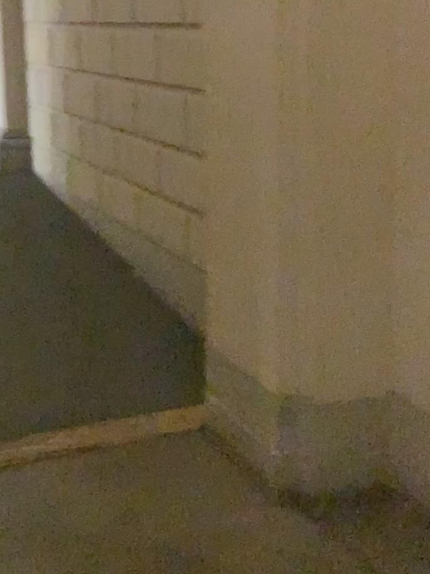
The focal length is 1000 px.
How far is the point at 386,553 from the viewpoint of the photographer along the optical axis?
2.88 meters

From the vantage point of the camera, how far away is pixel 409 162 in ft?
9.35

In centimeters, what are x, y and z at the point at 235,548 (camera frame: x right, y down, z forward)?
(5, 73, 291)

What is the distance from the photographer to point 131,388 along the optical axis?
3962 millimetres

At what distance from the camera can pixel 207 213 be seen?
132 inches

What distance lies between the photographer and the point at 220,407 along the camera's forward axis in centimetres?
352

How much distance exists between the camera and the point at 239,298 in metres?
3.28

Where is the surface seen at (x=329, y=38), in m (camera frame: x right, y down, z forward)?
(0.33, -0.72, 2.87)

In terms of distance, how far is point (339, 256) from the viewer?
3.05 m

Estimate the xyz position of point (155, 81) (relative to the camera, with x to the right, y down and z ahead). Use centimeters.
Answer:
(-27, -92, 443)

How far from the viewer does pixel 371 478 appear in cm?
323

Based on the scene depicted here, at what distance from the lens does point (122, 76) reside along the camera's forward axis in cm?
487
